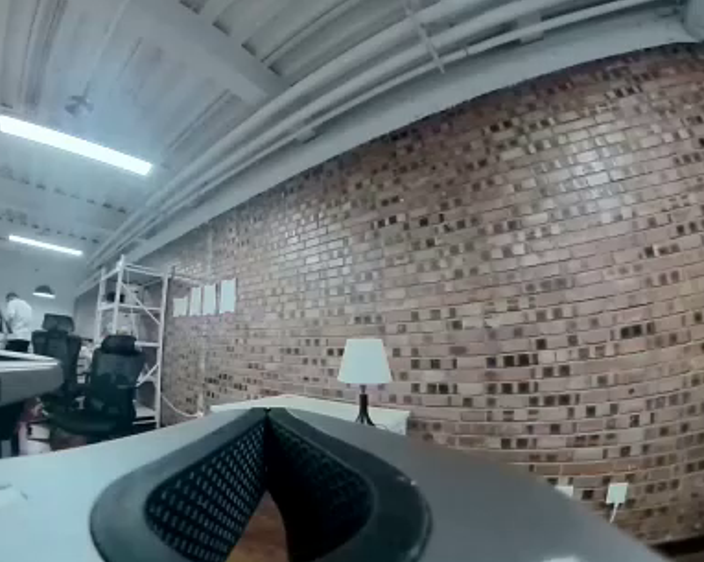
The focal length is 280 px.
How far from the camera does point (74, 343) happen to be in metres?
1.75

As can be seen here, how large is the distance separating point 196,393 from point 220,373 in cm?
45.0

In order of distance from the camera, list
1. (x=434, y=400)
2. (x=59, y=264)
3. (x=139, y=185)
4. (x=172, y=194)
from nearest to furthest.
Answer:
1. (x=434, y=400)
2. (x=172, y=194)
3. (x=139, y=185)
4. (x=59, y=264)

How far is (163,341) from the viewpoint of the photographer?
271.5 cm

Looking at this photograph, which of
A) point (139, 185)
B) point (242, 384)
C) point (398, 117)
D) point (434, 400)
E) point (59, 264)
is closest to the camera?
point (434, 400)

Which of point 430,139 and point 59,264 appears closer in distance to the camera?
point 430,139

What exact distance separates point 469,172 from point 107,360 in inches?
117.36

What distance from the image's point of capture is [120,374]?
1728 millimetres

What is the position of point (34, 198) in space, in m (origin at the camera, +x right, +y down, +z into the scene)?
(-4.238, -1.170, 2.116)

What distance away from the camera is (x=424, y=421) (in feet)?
4.46

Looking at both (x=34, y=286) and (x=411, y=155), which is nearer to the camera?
(x=411, y=155)

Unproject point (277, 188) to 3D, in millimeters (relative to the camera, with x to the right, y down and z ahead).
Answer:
(-592, -770, 2177)

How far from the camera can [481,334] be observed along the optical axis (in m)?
1.32

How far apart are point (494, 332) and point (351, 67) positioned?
1769 mm

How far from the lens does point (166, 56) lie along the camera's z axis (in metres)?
1.31

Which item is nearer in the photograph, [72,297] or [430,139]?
[430,139]

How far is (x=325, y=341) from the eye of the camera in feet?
5.62

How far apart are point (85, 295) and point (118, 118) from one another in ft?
12.11

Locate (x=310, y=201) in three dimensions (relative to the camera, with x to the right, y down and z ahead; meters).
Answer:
(-0.285, -0.576, 1.969)

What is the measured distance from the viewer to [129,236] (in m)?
3.12

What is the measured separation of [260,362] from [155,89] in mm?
2323

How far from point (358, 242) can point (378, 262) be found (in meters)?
0.19

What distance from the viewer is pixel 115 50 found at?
1100 millimetres
